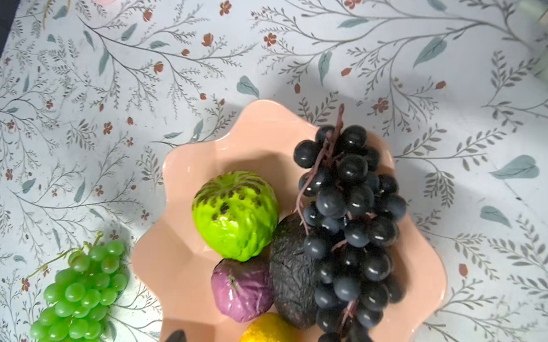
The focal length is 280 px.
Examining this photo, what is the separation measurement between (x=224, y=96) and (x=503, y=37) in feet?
0.867

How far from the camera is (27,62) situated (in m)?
0.457

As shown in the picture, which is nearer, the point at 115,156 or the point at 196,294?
the point at 196,294

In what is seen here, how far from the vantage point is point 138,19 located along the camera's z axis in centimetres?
38.7

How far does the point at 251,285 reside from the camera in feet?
0.759

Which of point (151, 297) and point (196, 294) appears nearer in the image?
point (196, 294)

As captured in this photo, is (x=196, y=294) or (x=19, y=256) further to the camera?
(x=19, y=256)

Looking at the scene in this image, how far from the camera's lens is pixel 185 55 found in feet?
1.159

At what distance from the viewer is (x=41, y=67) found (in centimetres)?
44.4

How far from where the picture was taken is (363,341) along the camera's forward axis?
0.273 ft

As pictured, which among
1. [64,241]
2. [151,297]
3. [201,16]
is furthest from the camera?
[64,241]

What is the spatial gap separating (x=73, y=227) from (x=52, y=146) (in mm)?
122

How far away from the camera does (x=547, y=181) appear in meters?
0.222

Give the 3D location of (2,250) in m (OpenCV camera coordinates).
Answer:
(-0.416, 0.115, 0.424)

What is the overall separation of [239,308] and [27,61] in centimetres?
50.9

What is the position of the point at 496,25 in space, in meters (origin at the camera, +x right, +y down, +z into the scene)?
(0.189, -0.114, 0.249)

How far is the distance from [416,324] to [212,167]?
0.651 ft

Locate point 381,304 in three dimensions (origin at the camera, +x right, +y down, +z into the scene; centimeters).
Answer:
(6.9, 8.0, 17.8)

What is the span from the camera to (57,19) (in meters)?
0.445

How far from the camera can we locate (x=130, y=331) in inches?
12.99

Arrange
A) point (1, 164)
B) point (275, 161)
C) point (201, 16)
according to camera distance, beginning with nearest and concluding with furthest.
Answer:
1. point (275, 161)
2. point (201, 16)
3. point (1, 164)

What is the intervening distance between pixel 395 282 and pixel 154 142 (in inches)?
11.83

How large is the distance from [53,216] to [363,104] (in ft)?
1.423
